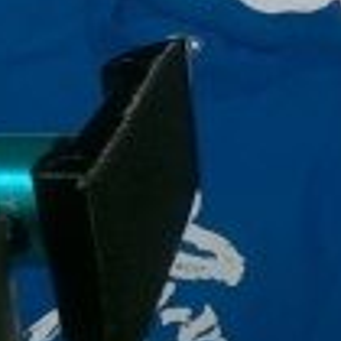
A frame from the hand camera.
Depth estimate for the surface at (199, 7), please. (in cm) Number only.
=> 32.4
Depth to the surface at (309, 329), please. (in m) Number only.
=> 0.210
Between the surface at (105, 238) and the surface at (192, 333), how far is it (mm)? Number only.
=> 150
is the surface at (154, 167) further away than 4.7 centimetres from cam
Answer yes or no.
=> yes
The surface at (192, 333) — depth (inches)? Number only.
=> 8.8
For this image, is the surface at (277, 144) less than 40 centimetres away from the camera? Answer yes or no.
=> yes
